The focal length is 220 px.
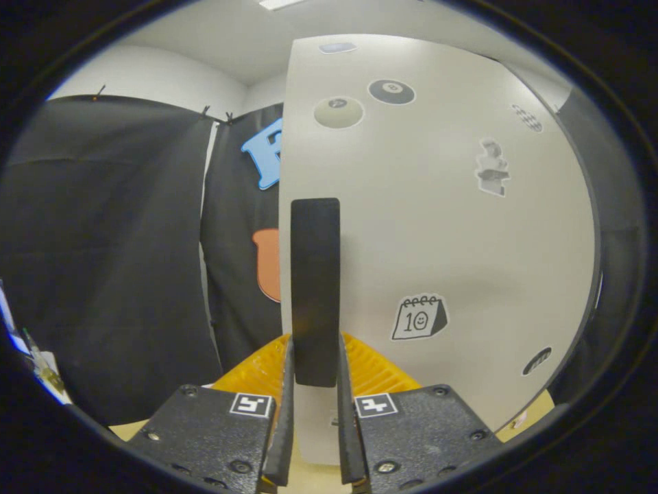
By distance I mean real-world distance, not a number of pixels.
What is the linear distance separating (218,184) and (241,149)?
9.97 inches

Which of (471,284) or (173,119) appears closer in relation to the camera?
(471,284)

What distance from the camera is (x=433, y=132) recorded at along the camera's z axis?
0.185 metres

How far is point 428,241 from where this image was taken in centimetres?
18.7

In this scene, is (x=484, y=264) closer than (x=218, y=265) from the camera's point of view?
Yes

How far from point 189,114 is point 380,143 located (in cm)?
122.6

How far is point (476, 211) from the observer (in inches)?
6.99

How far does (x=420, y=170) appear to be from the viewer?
0.619ft

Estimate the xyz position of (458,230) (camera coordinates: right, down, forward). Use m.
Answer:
(0.122, -0.017, 0.181)

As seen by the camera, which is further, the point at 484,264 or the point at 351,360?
the point at 484,264

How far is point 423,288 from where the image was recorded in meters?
0.184

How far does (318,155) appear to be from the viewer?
0.208 meters

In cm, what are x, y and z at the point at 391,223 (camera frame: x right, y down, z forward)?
(5.6, -2.4, 19.3)

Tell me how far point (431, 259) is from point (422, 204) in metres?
0.058

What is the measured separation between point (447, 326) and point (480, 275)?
0.065m

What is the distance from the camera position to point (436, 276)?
0.183 metres

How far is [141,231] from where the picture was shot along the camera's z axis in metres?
0.636
